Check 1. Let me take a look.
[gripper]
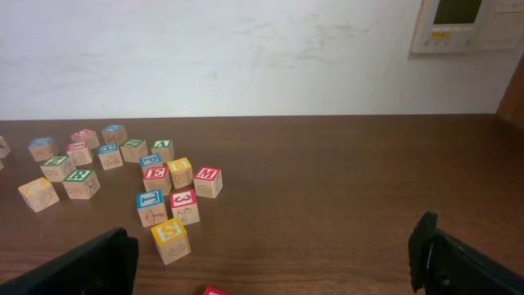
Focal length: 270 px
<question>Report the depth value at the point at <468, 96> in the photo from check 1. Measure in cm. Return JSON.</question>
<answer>{"value_cm": 62}</answer>
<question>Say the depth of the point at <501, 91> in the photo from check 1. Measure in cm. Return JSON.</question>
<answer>{"value_cm": 61}</answer>
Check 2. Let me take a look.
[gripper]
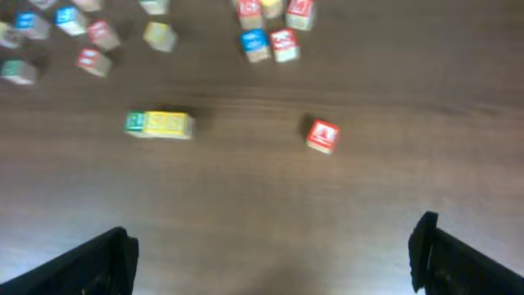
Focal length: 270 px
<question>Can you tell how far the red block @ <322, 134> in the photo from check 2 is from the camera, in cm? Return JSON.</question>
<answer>{"value_cm": 34}</answer>
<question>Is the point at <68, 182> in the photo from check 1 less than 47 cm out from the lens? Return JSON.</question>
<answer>{"value": true}</answer>
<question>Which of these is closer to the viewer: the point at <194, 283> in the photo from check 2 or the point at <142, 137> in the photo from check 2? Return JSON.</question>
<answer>{"value": "point at <194, 283> in the photo from check 2"}</answer>
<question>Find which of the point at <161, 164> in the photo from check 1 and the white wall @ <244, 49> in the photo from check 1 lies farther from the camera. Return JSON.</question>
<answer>{"value": "white wall @ <244, 49> in the photo from check 1"}</answer>
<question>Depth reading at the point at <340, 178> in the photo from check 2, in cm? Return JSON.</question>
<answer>{"value_cm": 35}</answer>
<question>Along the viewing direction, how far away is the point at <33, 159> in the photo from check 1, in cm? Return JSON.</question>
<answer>{"value_cm": 48}</answer>
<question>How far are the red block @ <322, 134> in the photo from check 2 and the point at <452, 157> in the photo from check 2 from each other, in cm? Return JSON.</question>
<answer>{"value_cm": 17}</answer>
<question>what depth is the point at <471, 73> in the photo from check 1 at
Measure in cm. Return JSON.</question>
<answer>{"value_cm": 59}</answer>
